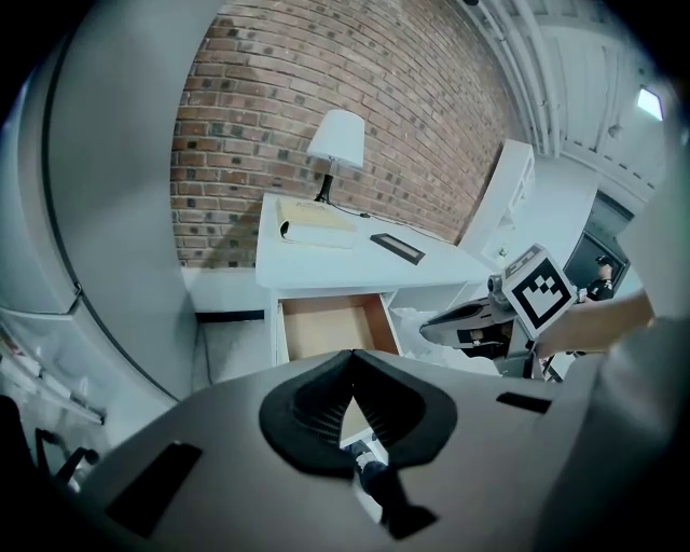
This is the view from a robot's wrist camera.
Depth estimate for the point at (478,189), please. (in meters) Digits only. 1.219
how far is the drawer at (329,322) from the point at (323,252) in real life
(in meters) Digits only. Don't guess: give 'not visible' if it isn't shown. 0.242
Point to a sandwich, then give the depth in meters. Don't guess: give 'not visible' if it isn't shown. not visible
